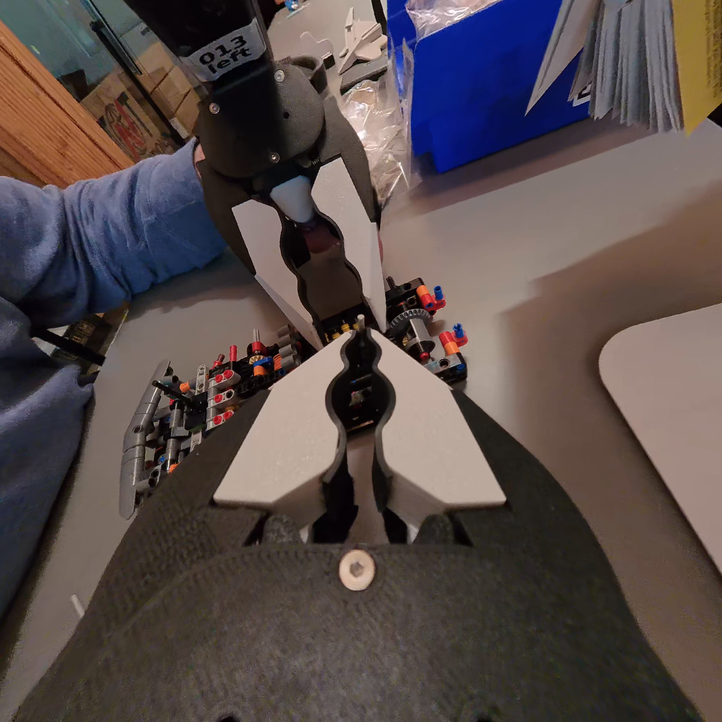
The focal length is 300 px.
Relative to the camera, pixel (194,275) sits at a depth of 36.4 centimeters.
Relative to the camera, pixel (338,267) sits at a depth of 28.3 centimeters.
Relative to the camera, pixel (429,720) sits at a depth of 3.6 centimeters.
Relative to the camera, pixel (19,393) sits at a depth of 25.4 centimeters.
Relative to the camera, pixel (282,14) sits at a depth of 109.1 centimeters.
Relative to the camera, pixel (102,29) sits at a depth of 110.7 centimeters.
